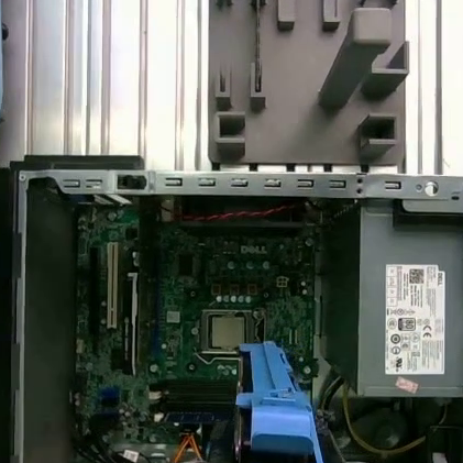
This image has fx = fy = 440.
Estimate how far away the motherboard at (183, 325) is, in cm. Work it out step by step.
True size ≈ 24.5 cm
Edge pixels: (77, 324), (316, 328)
Size in pixels = √((316 − 77)² + (328 − 324)²) = 239 px
Depth = focal length × true size ÷ size in pixels = 440 × 24.5 ÷ 239 = 45.1 cm
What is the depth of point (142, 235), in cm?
38.3
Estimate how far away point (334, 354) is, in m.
0.39
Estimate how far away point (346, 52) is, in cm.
34.4
